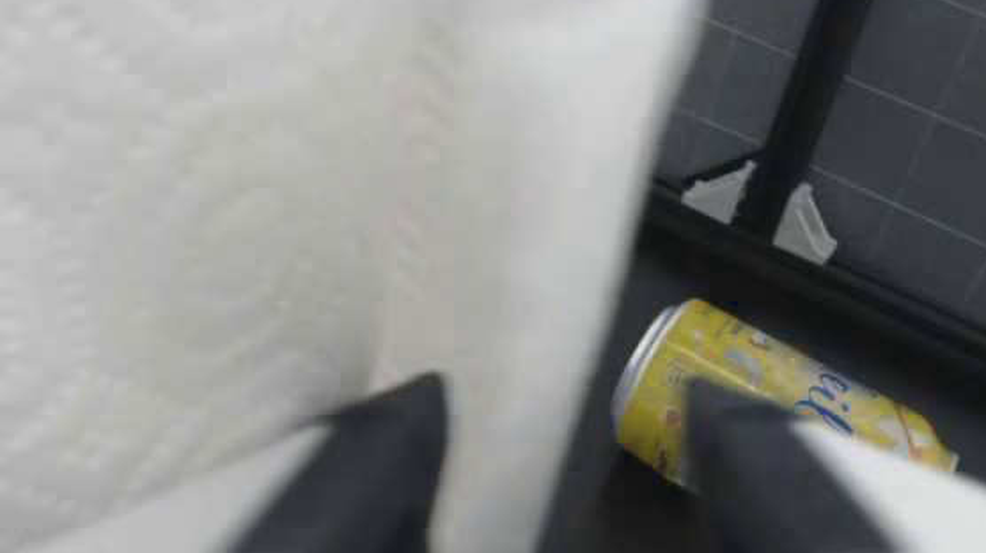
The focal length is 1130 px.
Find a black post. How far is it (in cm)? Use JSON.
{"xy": [837, 9], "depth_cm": 50.9}
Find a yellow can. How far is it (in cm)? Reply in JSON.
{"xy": [696, 341], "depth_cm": 41.8}
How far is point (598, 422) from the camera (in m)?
0.459
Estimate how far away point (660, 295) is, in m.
0.540
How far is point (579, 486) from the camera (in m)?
0.428
